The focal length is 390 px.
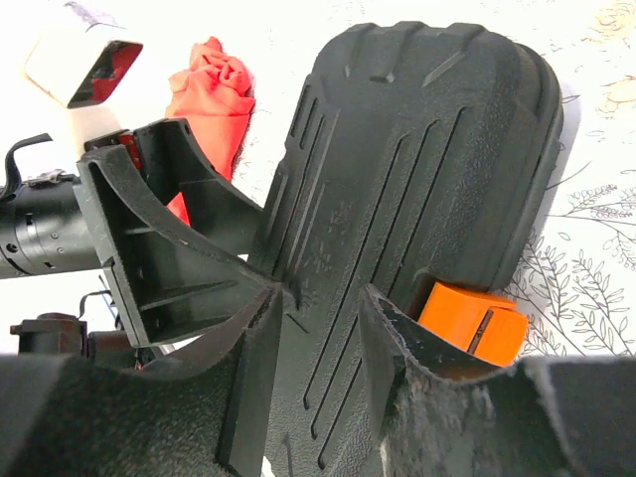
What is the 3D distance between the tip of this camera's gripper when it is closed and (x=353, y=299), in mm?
38

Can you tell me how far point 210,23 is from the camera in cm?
51.6

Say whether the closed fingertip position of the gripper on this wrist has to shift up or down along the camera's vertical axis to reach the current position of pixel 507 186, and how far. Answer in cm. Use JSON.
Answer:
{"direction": "up", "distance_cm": 4.0}

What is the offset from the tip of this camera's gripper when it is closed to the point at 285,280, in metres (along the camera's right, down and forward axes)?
(-0.020, 0.003, 0.072)

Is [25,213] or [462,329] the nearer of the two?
[462,329]

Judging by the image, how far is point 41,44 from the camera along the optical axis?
17.6 cm

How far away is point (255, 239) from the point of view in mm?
249

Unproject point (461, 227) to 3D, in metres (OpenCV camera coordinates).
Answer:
(0.055, -0.006, 0.152)

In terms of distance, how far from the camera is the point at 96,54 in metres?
0.18

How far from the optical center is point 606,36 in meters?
0.18

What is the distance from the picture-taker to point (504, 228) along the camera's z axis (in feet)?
0.51

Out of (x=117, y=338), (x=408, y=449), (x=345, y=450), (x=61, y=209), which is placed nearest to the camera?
(x=408, y=449)

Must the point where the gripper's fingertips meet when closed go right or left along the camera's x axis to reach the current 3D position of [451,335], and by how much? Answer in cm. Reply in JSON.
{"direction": "right", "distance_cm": 5.4}

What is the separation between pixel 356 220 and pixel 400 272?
3.7cm

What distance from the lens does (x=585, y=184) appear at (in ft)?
0.57

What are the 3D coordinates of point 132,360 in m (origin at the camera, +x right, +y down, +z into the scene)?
(-0.251, 0.156, 0.514)

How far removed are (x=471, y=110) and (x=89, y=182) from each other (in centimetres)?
15.9

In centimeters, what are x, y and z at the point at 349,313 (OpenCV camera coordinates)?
(1.3, 3.3, 18.4)

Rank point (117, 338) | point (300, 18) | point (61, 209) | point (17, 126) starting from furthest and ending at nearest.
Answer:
point (17, 126) → point (117, 338) → point (300, 18) → point (61, 209)

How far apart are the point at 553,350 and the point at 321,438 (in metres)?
0.12

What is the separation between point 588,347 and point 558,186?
74mm

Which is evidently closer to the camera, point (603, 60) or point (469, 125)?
point (469, 125)

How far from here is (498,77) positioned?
0.14 metres

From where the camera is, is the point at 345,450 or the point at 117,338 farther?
the point at 117,338

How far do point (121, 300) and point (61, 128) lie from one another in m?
0.09

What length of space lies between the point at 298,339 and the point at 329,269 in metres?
0.04

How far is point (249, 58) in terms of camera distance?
42.4 cm
